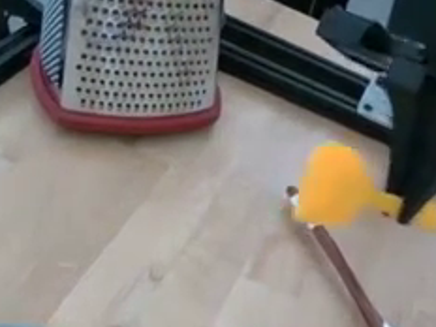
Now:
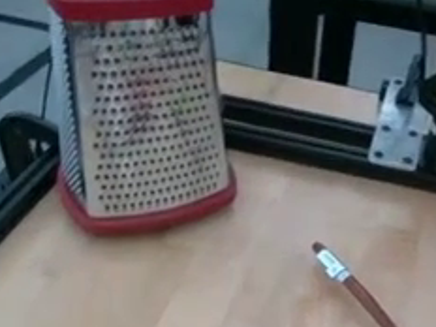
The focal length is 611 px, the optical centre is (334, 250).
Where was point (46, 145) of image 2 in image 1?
[21, 22]
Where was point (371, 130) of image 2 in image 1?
[364, 82]
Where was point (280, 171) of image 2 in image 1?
[266, 104]
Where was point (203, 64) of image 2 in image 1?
out of view
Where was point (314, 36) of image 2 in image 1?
out of view
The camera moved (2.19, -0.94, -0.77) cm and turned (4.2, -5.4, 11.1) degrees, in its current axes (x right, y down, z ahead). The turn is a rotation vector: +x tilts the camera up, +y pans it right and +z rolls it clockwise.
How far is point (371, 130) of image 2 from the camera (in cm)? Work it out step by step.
In image 1: (364, 82)
Lens distortion: small
Without the rotation = (364, 82) rotated by (-4.2, 5.4, -11.1) degrees = (392, 120)
Parallax in x = 392 - 371 = 21 px
Pixels from centre = 392 - 334 = 58 px
Depth = (focal length * move right - pixels from centre * move ahead) / parallax = (611 * 2.19 - 58 * (-0.77)) / 21 = (1338.09 - (-44.66)) / 21 = 1382.75 / 21 = 65.8 cm
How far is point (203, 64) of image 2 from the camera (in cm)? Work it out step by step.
In image 1: out of view, so can't triangulate
Depth by eye: about 48.1 cm
